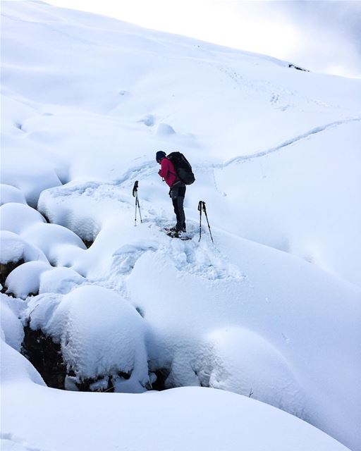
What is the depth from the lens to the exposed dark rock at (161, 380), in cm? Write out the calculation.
Edges: (160, 368), (160, 390)
Real span across the line of sight ≈ 34.6 cm
Span in pixels = 390 - 368 = 22 px
Focal length ≈ 340 px
Depth = focal length · real span / span in pixels = 340 · 34.6 / 22 = 534.7 cm
